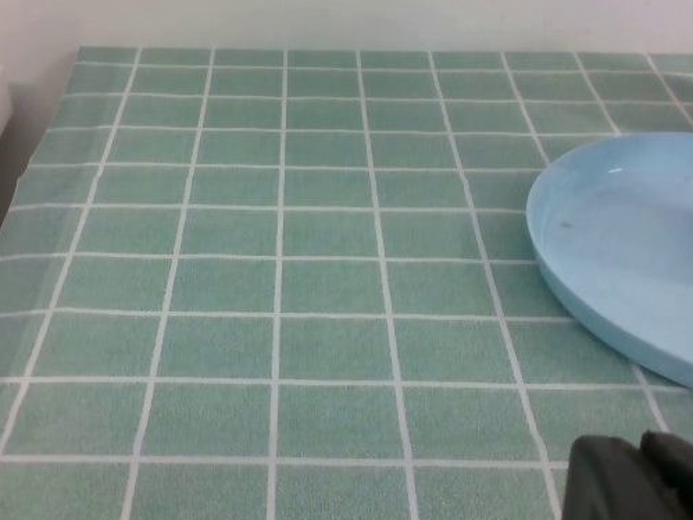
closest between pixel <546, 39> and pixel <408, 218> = pixel <408, 218>
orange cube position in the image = can't see any orange cube
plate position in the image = <642, 246>
